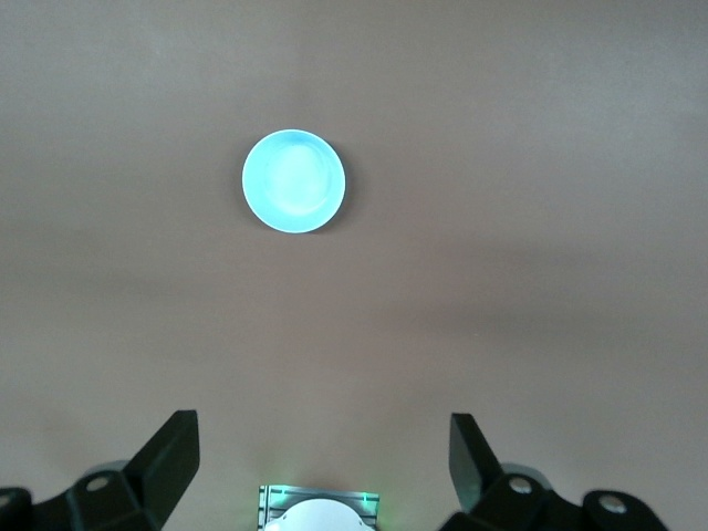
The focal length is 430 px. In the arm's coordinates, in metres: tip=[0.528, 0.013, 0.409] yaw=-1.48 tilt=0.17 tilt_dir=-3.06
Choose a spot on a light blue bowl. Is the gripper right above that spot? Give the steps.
Light blue bowl: pixel (293, 172)
Going straight down, the gripper lands at: (345, 225)
Gap right in the picture ≈ -0.063 m
Gap up in the picture ≈ 0.070 m
Picture right, in the arm's axes = (cos(yaw), sin(yaw)) = (cos(-1.48), sin(-1.48)) = (0.091, -0.996)
Picture up, in the arm's axes = (-sin(yaw), cos(yaw)) = (0.996, 0.091)
Move = gap right × picture right + gap up × picture up = -0.063 × (0.091, -0.996) + 0.070 × (0.996, 0.091) = (0.064, 0.069) m
Target = tip + move = (0.528, 0.013) + (0.064, 0.069) = (0.592, 0.082) m
Length of the move = √(0.064² + 0.069²) = 0.094 m
Lined up (within 0.02 m)? 0.094 ≥ 0.02, so no
